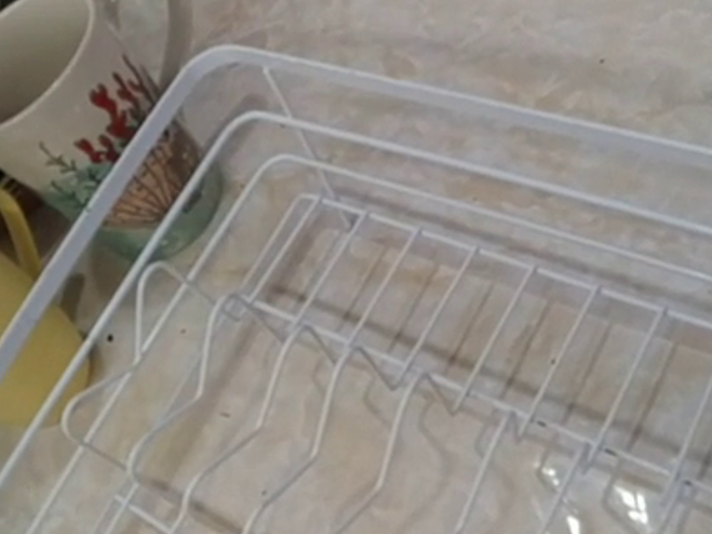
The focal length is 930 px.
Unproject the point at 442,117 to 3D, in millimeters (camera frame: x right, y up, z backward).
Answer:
(45, 79, -483)

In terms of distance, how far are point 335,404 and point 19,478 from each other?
185 mm

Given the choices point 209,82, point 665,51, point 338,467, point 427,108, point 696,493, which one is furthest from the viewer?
point 209,82

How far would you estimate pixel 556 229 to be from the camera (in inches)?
16.57

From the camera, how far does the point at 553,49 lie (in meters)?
0.475

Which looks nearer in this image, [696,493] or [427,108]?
[696,493]

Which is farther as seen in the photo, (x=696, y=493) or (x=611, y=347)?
(x=611, y=347)

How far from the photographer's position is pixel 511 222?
43.3 centimetres

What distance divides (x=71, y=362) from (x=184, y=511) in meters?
0.089

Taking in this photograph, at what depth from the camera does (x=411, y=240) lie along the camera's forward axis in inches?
17.62

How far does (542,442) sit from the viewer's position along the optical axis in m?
0.375

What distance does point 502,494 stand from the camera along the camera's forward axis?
1.215 ft

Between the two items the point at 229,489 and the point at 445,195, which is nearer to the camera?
the point at 229,489

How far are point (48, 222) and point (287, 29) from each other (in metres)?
0.193

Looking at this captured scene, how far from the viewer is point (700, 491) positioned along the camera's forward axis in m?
0.339

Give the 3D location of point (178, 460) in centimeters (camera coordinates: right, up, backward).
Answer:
(-8.6, -9.4, -44.1)

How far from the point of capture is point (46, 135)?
40.9cm

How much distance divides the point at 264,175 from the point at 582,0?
20.0 cm

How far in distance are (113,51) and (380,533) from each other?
0.250 meters

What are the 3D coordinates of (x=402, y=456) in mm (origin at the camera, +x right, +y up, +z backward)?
(20, -82, -397)

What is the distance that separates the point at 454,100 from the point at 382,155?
150 mm

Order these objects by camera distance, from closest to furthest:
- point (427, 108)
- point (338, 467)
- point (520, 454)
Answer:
point (520, 454), point (338, 467), point (427, 108)

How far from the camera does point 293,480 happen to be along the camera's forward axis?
1.349 ft
